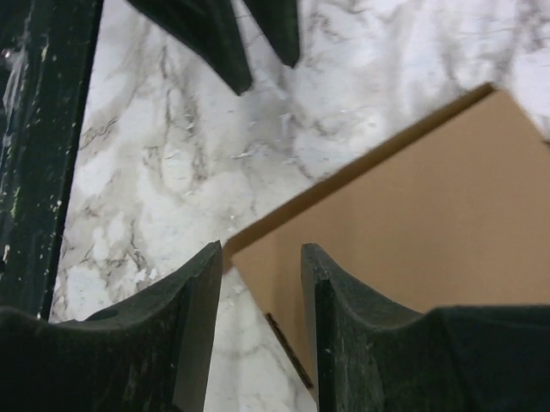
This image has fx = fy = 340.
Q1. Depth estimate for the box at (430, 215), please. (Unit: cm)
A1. 20 centimetres

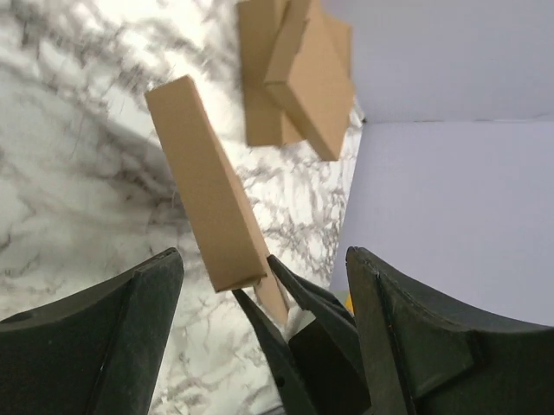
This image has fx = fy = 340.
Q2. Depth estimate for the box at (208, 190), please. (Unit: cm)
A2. 19 centimetres

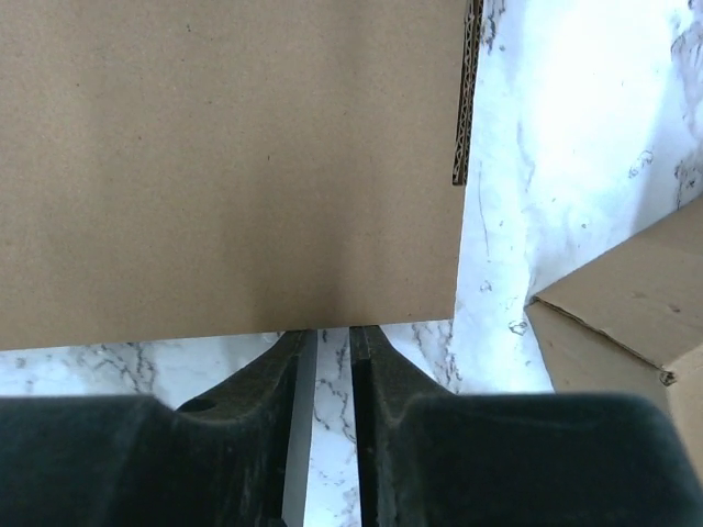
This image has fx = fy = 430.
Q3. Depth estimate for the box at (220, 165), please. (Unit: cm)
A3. 10 centimetres

